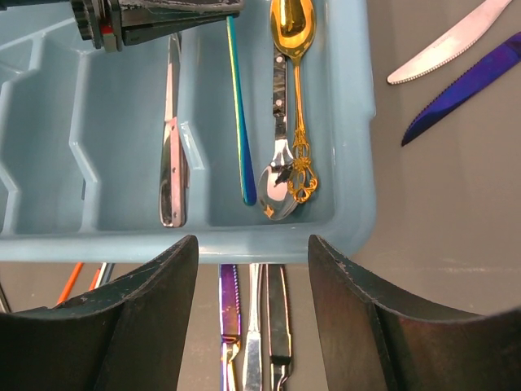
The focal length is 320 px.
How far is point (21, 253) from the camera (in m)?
0.269
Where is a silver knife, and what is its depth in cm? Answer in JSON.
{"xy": [475, 24], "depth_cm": 25.7}
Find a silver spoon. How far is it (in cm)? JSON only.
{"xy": [278, 203], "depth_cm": 26.4}
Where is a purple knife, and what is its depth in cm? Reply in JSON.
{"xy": [229, 278], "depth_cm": 29.4}
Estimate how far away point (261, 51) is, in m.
0.319
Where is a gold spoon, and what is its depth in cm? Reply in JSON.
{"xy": [294, 24], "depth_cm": 29.0}
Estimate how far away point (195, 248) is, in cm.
14.1
